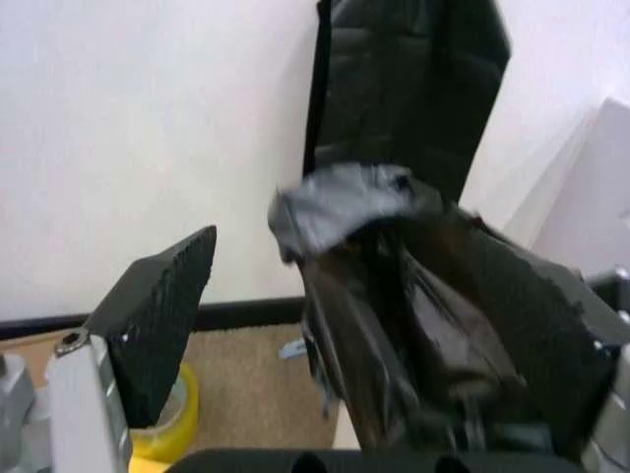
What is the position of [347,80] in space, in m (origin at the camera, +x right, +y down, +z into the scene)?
(0.045, -0.159, 0.431)

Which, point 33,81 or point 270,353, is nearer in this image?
point 33,81

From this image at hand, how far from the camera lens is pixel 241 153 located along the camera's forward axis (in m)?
0.489

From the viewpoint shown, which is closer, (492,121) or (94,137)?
(94,137)

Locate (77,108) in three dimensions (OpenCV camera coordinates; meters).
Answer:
(-0.302, -0.122, 0.400)

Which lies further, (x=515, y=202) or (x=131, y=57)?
(x=515, y=202)

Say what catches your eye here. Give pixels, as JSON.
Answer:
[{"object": "bag", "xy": [443, 325]}]

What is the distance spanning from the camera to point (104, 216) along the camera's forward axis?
47.2cm

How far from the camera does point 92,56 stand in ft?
1.244

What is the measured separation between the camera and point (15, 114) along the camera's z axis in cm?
38.4

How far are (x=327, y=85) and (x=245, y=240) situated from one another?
0.253m

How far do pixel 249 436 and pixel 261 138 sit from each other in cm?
36.1

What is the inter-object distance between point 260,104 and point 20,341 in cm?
45.5

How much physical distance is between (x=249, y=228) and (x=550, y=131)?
2.051ft

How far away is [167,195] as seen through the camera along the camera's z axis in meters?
0.486

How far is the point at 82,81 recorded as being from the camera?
0.388m

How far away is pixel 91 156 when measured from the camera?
1.411ft

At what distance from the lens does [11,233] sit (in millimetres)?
445
